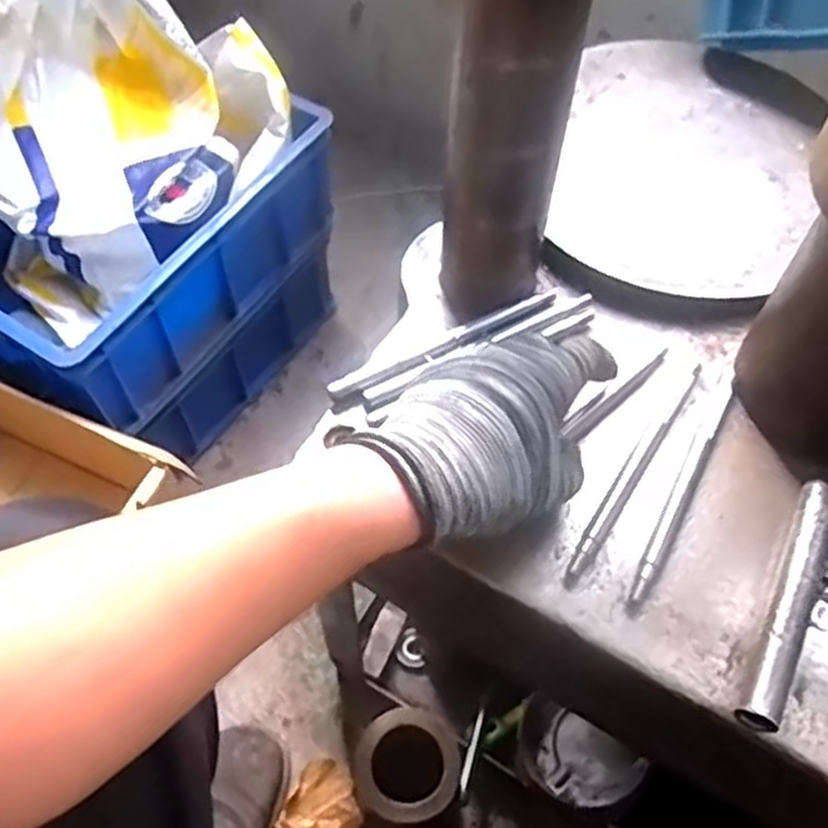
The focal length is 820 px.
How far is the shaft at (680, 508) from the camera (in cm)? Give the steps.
Edges: (729, 381), (629, 612)
Real span ~ 14.4 cm
Span in the image = sqrt((729 - 629)**2 + (612 - 381)**2) = 252 px
Depth = focal length * real span / span in the image = 820 * 14.4 / 252 = 46.9 cm
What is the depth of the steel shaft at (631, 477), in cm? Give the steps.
Edges: (694, 367), (564, 587)
Real span ~ 14.9 cm
Span in the image = sqrt((694 - 564)**2 + (587 - 367)**2) = 256 px
Depth = focal length * real span / span in the image = 820 * 14.9 / 256 = 47.7 cm
